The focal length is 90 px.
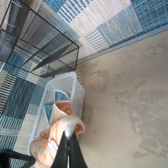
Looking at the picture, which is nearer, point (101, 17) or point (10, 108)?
point (101, 17)

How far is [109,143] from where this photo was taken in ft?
1.008

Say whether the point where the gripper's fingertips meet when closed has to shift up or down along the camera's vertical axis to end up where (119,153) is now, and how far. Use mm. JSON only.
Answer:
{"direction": "down", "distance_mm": 130}

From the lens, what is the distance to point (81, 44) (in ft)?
1.614

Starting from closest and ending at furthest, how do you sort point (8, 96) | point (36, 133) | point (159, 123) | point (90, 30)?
point (159, 123) → point (90, 30) → point (36, 133) → point (8, 96)

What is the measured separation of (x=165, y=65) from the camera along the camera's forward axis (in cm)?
29.4

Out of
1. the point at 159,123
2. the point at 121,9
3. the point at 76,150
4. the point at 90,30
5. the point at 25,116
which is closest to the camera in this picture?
the point at 76,150

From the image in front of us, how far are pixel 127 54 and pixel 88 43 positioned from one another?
192 millimetres

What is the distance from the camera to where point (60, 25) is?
41.4 centimetres

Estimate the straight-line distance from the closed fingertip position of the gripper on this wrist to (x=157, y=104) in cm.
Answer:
26.7

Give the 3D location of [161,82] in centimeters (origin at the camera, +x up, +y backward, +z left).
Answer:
(0.5, -28.6, -19.8)

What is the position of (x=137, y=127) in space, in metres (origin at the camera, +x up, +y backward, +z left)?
(-0.108, -0.281, -0.139)

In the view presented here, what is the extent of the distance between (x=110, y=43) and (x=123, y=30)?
0.237 feet

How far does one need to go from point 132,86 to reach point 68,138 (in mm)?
298

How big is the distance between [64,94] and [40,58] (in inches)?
12.84

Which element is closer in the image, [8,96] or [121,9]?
[121,9]

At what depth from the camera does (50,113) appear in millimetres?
445

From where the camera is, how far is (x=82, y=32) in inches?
16.86

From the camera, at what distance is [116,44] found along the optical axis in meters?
0.455

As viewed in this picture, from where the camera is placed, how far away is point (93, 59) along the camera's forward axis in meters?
0.503

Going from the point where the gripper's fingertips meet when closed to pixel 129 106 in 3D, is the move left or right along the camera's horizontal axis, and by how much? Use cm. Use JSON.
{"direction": "right", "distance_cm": 15.0}

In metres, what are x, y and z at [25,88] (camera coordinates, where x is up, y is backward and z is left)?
(-0.029, -0.636, 0.427)

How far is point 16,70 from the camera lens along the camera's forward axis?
0.598 m

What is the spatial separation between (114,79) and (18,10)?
1.395 ft

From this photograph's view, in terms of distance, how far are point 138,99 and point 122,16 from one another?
266mm

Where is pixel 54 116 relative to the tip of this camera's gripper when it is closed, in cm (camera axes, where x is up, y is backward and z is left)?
(-4.7, -19.8, 7.7)

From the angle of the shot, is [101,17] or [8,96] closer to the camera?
[101,17]
